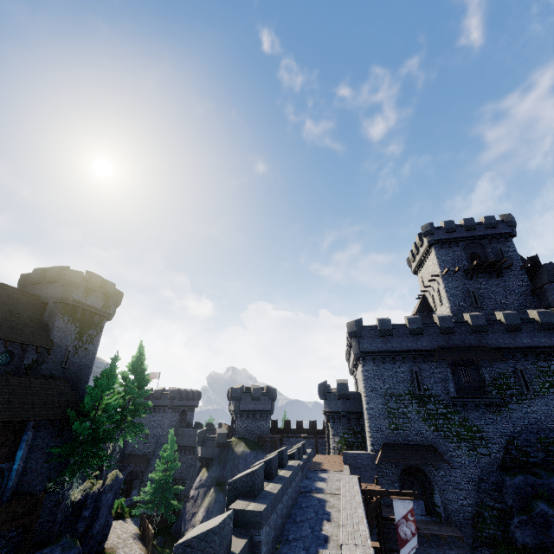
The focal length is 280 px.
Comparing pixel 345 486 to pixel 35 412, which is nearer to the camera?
pixel 345 486

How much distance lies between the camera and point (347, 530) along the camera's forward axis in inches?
390

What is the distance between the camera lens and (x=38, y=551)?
18625 mm

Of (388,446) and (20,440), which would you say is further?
(388,446)

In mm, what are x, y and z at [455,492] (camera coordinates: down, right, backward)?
(18603, 15397, -23859)

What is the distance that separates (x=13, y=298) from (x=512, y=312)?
4896 centimetres

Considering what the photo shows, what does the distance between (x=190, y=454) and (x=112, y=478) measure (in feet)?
80.6

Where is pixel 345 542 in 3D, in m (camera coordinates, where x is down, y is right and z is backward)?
(8.65, 2.24, -9.03)

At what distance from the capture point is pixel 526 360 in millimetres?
26672

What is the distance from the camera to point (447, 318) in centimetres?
2891

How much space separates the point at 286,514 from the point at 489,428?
2246 cm

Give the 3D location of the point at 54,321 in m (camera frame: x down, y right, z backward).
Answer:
(4.56, -22.82, -28.36)

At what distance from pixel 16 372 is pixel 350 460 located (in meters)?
31.2

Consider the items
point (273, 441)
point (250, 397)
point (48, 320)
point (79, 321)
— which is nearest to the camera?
point (48, 320)

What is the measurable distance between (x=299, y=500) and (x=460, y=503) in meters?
17.2

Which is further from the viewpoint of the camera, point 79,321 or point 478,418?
point 79,321

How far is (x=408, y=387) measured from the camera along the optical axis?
1097 inches

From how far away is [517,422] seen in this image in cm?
2492

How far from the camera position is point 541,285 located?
32.3m

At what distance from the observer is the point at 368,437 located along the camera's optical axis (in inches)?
1073

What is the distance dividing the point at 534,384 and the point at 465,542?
582 inches

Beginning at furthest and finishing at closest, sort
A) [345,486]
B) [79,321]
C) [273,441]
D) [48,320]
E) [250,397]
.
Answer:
[250,397]
[273,441]
[79,321]
[48,320]
[345,486]

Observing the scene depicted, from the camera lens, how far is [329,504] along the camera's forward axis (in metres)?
15.7
